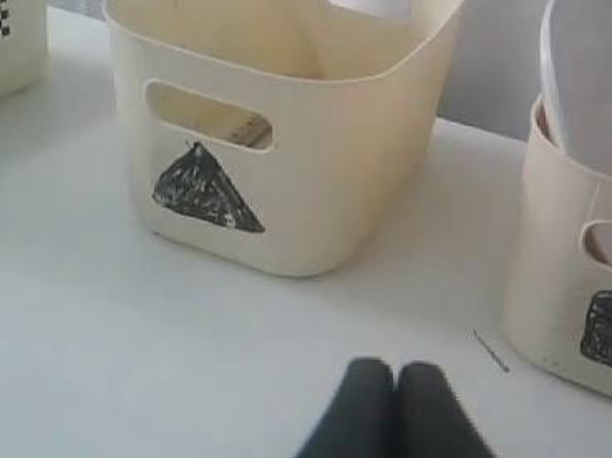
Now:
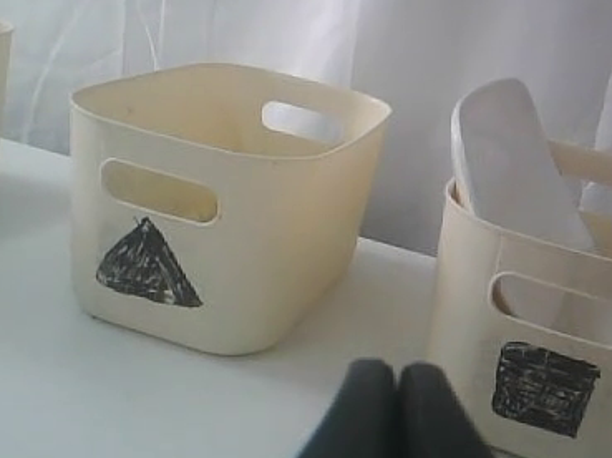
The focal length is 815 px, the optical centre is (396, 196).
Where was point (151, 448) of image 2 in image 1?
[217, 399]
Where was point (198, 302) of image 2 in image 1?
[260, 228]
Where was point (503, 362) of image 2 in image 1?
[594, 309]
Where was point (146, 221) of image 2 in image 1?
[199, 146]
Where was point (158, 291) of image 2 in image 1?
[218, 215]
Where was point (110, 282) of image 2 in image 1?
[168, 204]
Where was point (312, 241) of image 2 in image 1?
[381, 158]
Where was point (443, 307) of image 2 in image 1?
[527, 245]
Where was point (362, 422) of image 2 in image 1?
on the gripper
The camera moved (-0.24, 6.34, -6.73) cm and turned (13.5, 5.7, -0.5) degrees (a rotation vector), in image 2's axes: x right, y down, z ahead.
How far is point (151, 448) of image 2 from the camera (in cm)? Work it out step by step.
Match in image 1: (217, 399)
Lens distortion: small
With the camera's turn undone = (217, 399) rotated by (-13.5, -5.7, 0.5) degrees = (105, 628)
Shift in y = 628 − 448 = 180 px
Pixels from centre = 628 − 196 = 432 px
Depth = (focal length × move down − pixels from centre × move ahead) / shift = (815 × 6.34 − 432 × (-6.73)) / 180 = (5167.1 − (-2907.36)) / 180 = 8074.46 / 180 = 44.9 cm
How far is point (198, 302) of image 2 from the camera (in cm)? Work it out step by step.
Match in image 1: (260, 228)
Lens distortion: small
With the camera's turn undone = (260, 228) rotated by (-13.5, -5.7, 0.5) degrees = (166, 427)
Shift in y = 427 − 302 = 125 px
Pixels from centre = 427 − 196 = 231 px
Depth = (focal length × move down − pixels from centre × move ahead) / shift = (815 × 6.34 − 231 × (-6.73)) / 125 = (5167.1 − (-1554.63)) / 125 = 6721.73 / 125 = 53.8 cm
